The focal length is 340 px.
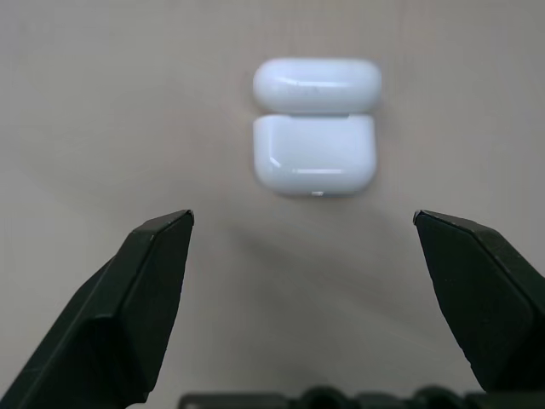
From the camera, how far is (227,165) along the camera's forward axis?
13.3cm

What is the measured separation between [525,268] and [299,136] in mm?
85

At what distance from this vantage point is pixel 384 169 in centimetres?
13.6

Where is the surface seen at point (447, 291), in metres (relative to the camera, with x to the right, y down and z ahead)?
(0.043, 0.021, 0.082)

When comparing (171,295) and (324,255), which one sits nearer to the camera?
(171,295)

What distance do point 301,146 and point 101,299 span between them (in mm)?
90

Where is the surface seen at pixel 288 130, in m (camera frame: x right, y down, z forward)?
(0.006, -0.029, 0.131)

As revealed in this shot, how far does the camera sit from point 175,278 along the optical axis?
0.274 ft

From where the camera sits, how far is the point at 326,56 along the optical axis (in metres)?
0.143

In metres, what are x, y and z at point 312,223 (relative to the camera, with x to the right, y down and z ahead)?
(0.016, 0.007, 0.132)

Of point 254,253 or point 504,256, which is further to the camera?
point 254,253

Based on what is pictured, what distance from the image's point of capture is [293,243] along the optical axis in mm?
129

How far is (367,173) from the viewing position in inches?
5.14

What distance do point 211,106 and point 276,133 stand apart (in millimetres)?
30

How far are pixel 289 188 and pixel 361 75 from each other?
53 millimetres

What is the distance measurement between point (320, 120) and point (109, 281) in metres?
0.099

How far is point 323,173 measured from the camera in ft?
0.420

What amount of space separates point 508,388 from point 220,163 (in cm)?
11.0

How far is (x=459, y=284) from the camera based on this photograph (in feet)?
0.255

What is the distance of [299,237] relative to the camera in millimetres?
130

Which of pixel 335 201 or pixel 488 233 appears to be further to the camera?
pixel 335 201
